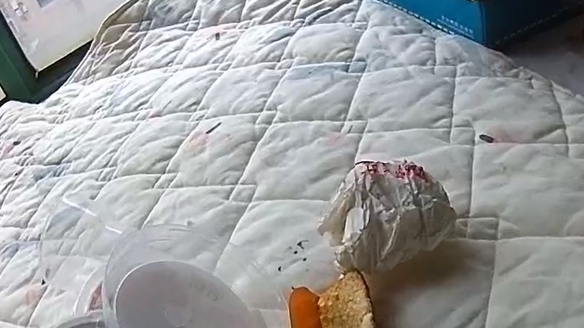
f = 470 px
Ignoring the half of the frame that the paper wrapper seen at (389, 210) is in, which half remains to look at, right or left?
Answer: left
Would a gripper nudging the paper wrapper straight to the image's closest side edge push it left or right?
Answer: right
